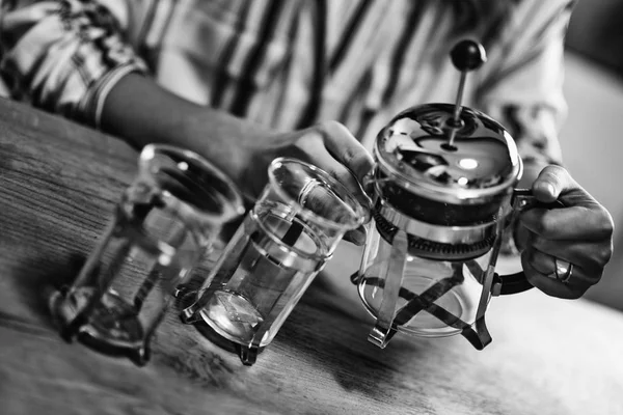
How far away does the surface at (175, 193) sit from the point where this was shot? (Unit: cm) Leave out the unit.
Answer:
68.6
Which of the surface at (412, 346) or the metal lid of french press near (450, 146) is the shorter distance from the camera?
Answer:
metal lid of french press near (450, 146)
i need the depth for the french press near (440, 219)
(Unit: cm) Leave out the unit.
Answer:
75.0
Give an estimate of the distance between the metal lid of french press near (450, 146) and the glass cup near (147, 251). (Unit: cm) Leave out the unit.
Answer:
21.6
